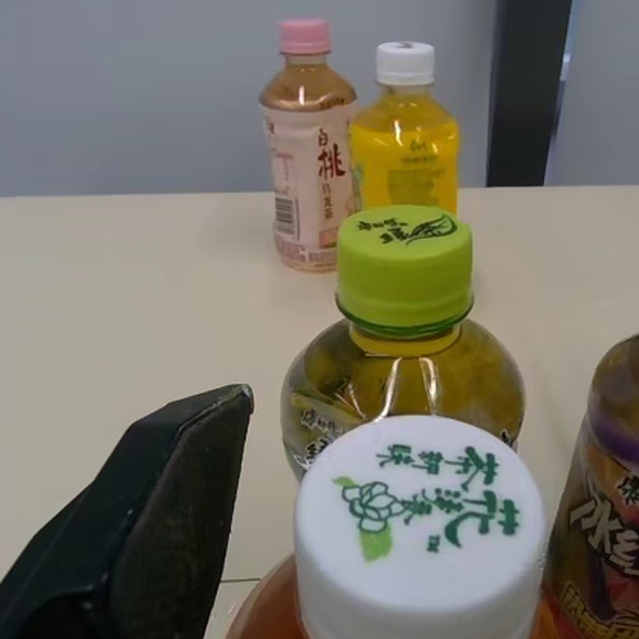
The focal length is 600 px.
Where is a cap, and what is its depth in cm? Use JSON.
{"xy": [422, 517], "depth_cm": 6.5}
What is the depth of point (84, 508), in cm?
6.3
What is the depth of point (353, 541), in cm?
6.2
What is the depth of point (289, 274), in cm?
41.6
